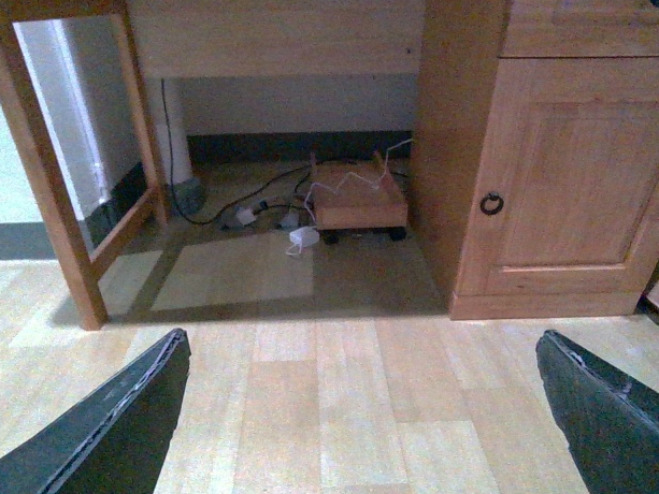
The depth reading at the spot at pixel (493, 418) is 72.3 centimetres.
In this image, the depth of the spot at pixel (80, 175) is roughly 103.2 centimetres.
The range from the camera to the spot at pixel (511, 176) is 78.1 centimetres.
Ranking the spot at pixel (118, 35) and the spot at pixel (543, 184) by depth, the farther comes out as the spot at pixel (118, 35).
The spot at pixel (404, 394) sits 76.7 centimetres from the camera.
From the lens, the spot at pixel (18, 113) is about 68.2 centimetres away.
